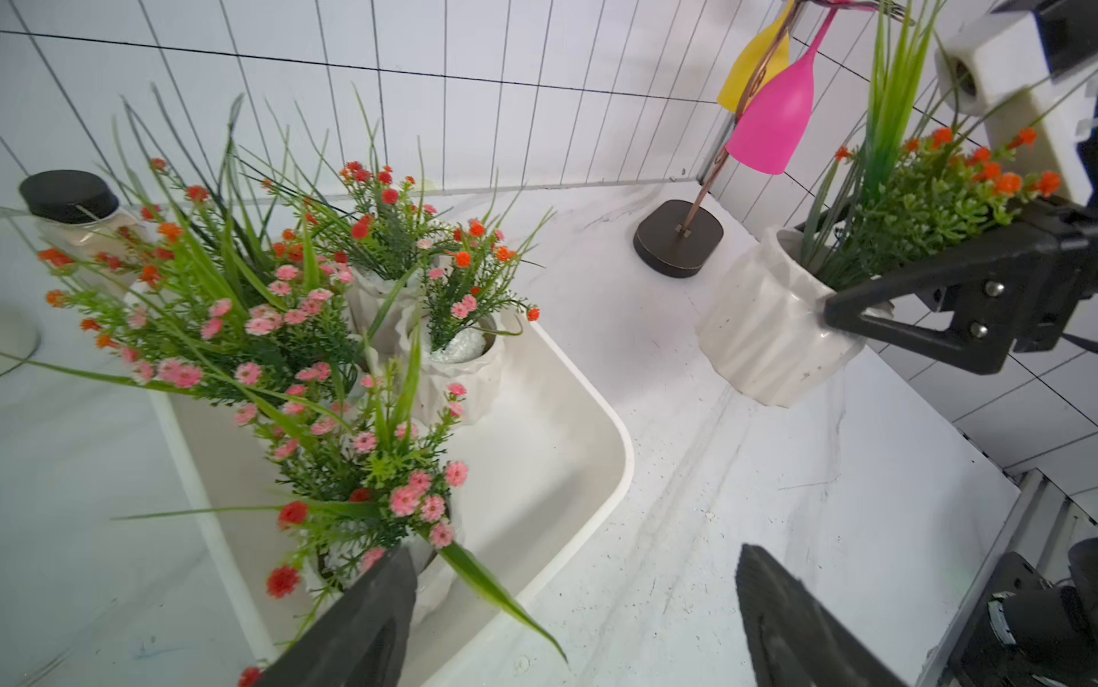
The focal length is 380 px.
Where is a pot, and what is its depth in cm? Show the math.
Pixel: (768, 342)
Edge pixels: (713, 366), (823, 284)
Span in pixels = √((823 - 713)² + (366 - 284)²) = 137 px
Real span ≈ 8.0 cm
Distance from the camera = focal length × real span / span in pixels = 380 × 8.0 / 137 = 22.2 cm
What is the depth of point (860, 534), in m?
0.406
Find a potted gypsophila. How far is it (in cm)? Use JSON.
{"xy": [924, 194], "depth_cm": 19.0}
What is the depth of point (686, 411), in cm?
43.8
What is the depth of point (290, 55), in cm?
40.2
